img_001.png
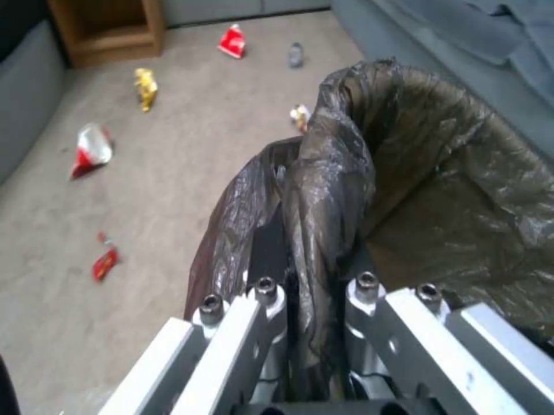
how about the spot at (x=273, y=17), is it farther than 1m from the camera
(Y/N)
Y

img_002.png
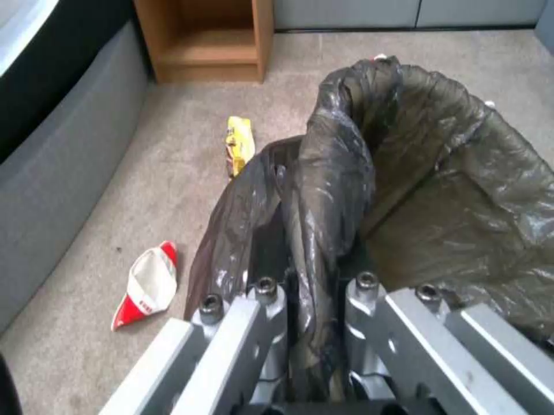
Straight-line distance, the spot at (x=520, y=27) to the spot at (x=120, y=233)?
Around 1.44m

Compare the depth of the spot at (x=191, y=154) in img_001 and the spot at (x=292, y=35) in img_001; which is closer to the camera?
The spot at (x=191, y=154) in img_001

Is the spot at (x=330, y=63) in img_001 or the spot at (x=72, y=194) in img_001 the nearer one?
The spot at (x=72, y=194) in img_001

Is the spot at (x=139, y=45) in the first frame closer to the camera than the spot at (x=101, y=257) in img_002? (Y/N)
N

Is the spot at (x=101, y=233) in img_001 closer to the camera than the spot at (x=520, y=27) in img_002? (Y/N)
Y

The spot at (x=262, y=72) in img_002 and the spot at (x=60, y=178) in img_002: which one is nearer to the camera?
The spot at (x=60, y=178) in img_002

